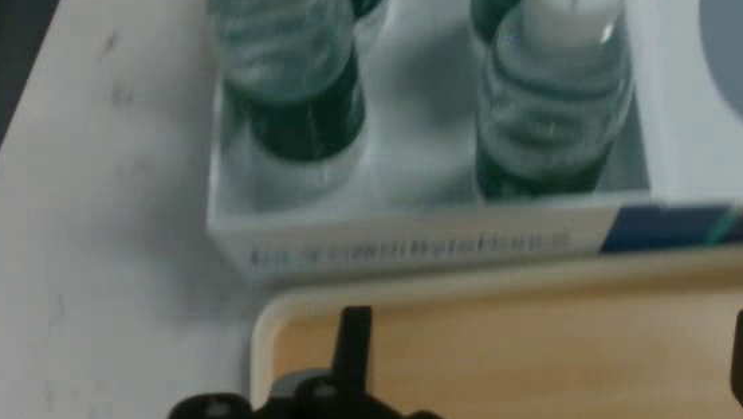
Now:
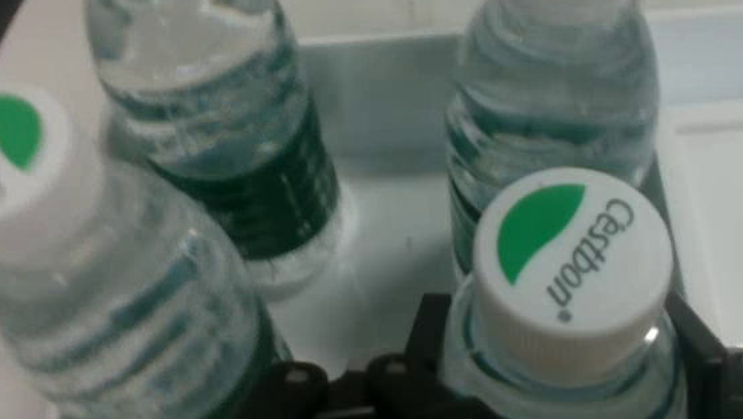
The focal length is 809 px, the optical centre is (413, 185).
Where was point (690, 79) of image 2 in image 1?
out of view
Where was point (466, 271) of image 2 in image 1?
[480, 31]
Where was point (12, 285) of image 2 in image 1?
out of view
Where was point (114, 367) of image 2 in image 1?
[284, 41]
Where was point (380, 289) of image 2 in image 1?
[415, 56]
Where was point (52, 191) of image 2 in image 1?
out of view
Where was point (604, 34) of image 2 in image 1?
out of view
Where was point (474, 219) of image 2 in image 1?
out of view
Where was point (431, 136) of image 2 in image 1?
out of view
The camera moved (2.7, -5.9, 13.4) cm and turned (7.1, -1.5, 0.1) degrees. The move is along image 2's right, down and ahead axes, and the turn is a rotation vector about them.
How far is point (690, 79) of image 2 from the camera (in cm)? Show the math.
In image 1: out of view, so can't triangulate
Depth ~ 31.9 cm
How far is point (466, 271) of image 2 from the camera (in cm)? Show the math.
In image 1: (480, 31)
Lens distortion: small
With the camera's turn undone = (480, 31) rotated by (-7.1, 1.5, -0.1) degrees = (500, 133)
Shift in y = 133 - 271 = -138 px
Pixels from centre = 133 - 185 = -52 px
Depth = (focal length * move down - pixels from centre * move ahead) / shift = (809 * (-5.9) - (-52) * 13.4) / (-138) = (-4773.1 - (-696.8)) / (-138) = -4076.3 / (-138) = 29.5 cm
